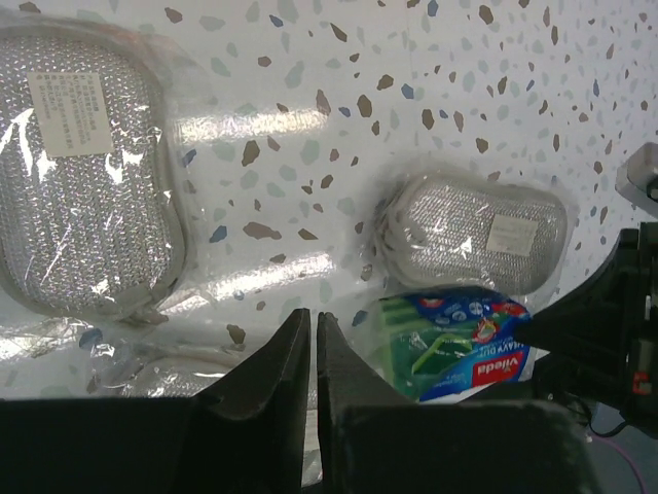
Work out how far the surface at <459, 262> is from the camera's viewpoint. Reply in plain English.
The camera sees the surface at <459, 262> at a depth of 0.34m.
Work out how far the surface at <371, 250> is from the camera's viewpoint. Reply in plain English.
The camera sees the surface at <371, 250> at a depth of 0.37m.
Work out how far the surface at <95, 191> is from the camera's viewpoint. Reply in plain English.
The camera sees the surface at <95, 191> at a depth of 0.21m.
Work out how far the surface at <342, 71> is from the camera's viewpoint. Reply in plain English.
The camera sees the surface at <342, 71> at a depth of 0.33m.
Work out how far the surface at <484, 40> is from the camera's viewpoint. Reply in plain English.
The camera sees the surface at <484, 40> at a depth of 0.40m.
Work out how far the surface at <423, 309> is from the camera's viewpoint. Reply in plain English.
The camera sees the surface at <423, 309> at a depth of 0.34m.
